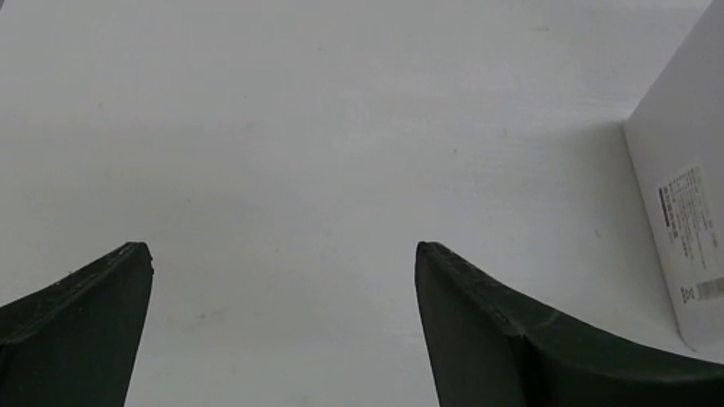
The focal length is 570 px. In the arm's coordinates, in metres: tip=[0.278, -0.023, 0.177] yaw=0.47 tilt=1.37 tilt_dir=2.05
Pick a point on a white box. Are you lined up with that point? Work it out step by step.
White box: pixel (691, 130)
Spot straight below the gripper: (312, 369)
Error right in the picture: about 0.190 m
Error up in the picture: about 0.096 m
Picture right, in the arm's axes = (cos(yaw), sin(yaw)) = (cos(0.47), sin(0.47)) = (0.892, 0.453)
Picture up, in the arm's axes = (-sin(yaw), cos(yaw)) = (-0.453, 0.892)
Move = error right * picture right + error up * picture up = 0.190 * (0.892, 0.453) + 0.096 * (-0.453, 0.892) = (0.126, 0.172) m
Goal = tip + move = (0.278, -0.023) + (0.126, 0.172) = (0.404, 0.149) m
Length of the move = sqrt(0.126^2 + 0.172^2) = 0.213 m
Lined up (within 0.02 m)? 0.213 >= 0.02, so no
